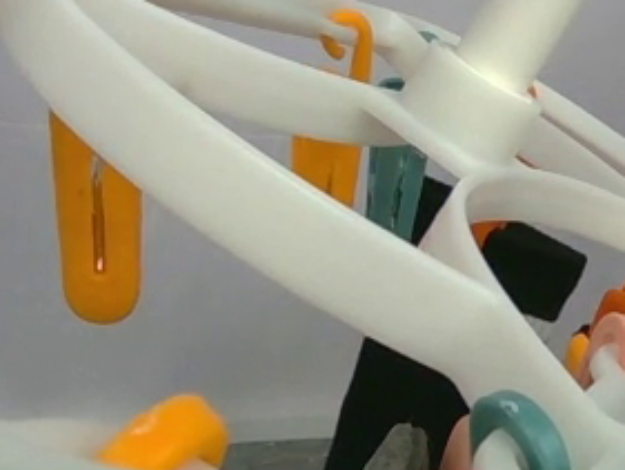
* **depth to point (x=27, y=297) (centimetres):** 63.5
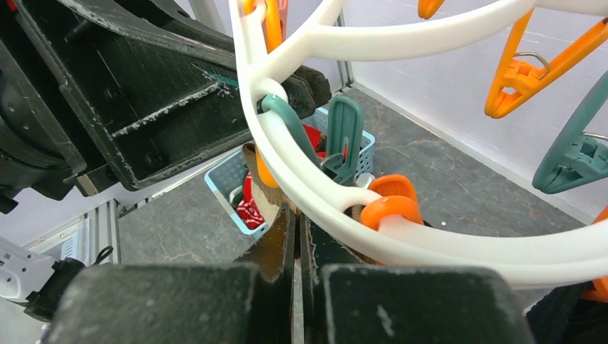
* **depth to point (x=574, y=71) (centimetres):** 40.0
